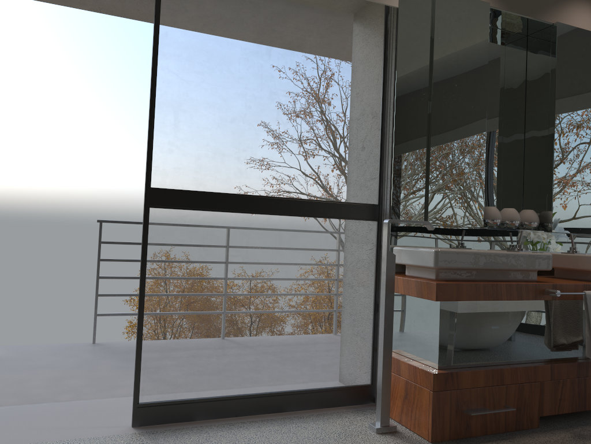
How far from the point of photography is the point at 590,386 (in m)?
2.66

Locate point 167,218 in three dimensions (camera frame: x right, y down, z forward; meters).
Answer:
(-1.21, 0.01, 4.85)

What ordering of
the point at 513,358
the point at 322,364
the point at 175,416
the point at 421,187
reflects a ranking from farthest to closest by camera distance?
the point at 322,364 → the point at 421,187 → the point at 513,358 → the point at 175,416

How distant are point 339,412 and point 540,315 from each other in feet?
3.72

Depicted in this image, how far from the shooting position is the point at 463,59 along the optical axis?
294cm

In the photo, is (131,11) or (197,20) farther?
(197,20)

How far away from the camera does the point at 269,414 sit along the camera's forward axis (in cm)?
254

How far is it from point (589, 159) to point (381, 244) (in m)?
1.62

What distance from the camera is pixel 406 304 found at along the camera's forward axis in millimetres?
2600

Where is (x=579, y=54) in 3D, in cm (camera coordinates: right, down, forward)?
(183, -105, 330)

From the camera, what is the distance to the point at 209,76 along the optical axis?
4986 mm

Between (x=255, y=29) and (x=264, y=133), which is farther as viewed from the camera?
(x=255, y=29)

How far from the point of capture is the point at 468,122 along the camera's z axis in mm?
2942

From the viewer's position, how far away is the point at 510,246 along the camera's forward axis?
3073mm

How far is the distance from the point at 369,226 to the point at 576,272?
4.04 m

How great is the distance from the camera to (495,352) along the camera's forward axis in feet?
8.13

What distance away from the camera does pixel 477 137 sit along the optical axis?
297 cm

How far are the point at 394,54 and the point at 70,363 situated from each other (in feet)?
9.09

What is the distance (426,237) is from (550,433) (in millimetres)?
1116

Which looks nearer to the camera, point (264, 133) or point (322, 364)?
point (264, 133)

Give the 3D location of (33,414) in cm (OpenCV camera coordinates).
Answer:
(-123, 93, 240)

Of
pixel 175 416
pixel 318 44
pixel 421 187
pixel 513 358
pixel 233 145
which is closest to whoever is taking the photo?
pixel 175 416

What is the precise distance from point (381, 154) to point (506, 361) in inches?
48.5
